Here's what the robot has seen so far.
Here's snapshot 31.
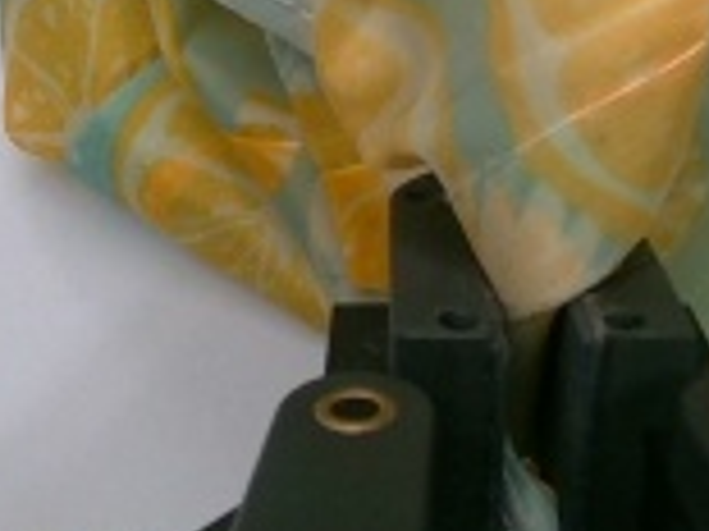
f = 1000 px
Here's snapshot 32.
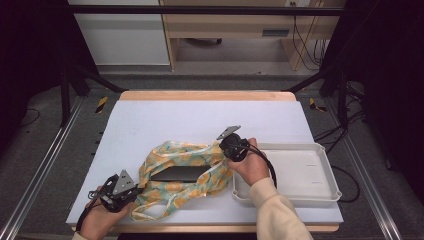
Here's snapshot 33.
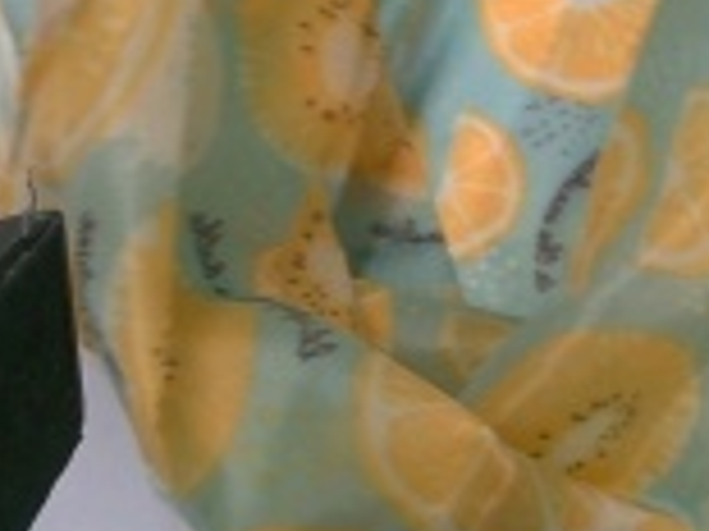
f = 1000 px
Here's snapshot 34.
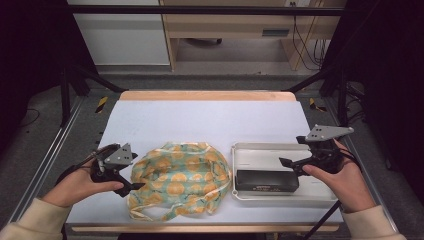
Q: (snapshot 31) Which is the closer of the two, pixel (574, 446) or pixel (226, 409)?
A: pixel (574, 446)
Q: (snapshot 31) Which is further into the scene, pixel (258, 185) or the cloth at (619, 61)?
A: pixel (258, 185)
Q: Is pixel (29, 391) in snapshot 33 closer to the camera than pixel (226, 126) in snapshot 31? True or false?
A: true
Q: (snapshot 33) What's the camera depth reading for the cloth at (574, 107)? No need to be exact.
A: 22 centimetres
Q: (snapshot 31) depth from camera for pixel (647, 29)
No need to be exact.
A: 7 centimetres
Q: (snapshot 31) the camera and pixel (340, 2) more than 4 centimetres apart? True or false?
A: true
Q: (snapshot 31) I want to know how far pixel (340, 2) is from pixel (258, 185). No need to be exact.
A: 3 centimetres
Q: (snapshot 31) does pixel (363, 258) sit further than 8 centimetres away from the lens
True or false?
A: true
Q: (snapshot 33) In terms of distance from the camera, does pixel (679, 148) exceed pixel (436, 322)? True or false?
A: false
